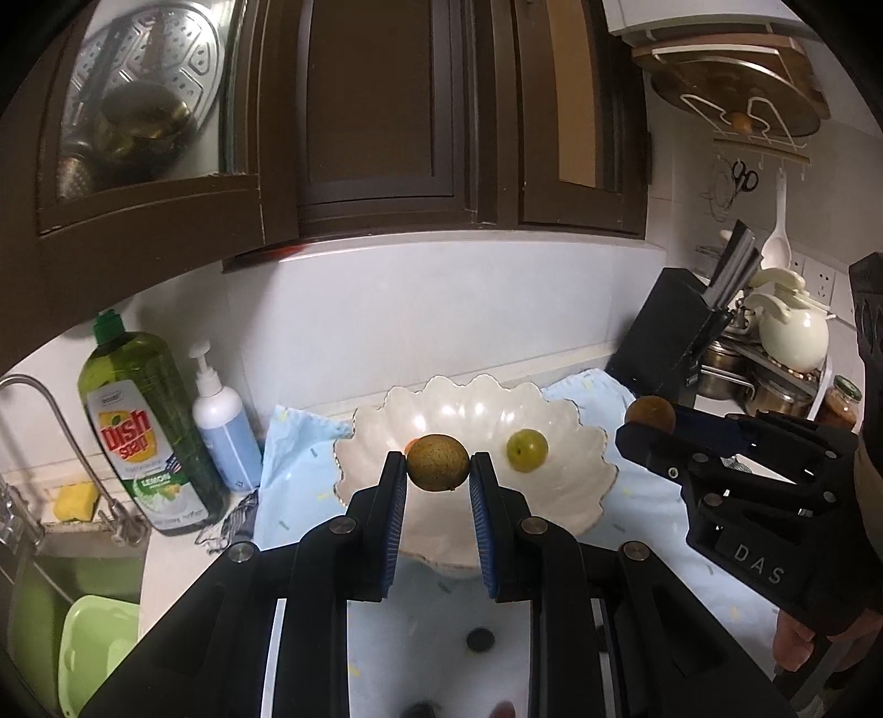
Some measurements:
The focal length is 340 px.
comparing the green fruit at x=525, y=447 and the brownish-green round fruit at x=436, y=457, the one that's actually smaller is the brownish-green round fruit.
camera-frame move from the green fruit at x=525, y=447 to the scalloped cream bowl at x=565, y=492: 4.0 centimeters right, 4.5 centimeters down and 3.1 centimeters back
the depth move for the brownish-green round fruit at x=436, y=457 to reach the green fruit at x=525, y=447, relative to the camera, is farther
